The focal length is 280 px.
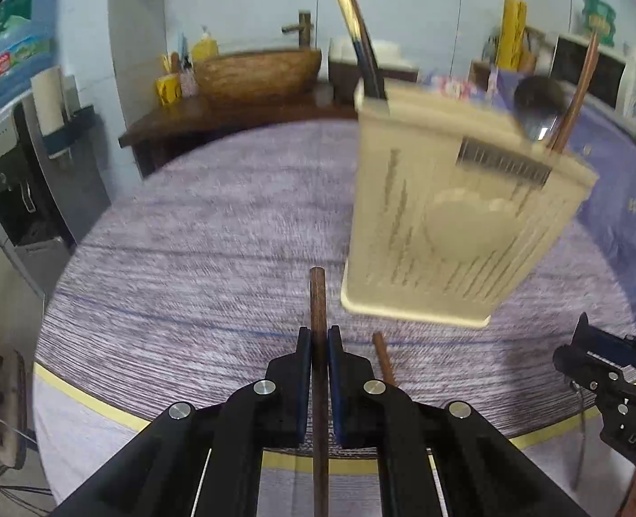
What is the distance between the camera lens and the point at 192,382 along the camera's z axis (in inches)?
6.58

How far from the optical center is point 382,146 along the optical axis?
0.372ft

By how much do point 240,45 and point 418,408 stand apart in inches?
45.83

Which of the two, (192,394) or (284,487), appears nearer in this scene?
(284,487)

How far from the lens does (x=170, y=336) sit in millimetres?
191

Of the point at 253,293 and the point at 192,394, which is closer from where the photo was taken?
the point at 192,394

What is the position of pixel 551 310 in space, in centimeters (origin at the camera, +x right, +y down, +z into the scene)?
(24.4, 5.2, 20.8)

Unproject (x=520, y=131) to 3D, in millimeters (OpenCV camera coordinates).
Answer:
(138, -88, 136)

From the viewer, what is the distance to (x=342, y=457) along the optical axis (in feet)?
0.45

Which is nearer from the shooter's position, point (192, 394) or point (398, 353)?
point (192, 394)

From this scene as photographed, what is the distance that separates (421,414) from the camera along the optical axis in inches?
2.56

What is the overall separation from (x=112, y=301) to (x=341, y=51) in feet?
2.17

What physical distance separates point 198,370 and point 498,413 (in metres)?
0.23

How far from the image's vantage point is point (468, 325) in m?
0.20

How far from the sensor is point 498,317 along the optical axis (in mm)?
207

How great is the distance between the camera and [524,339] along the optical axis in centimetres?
18.9

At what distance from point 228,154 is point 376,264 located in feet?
1.10
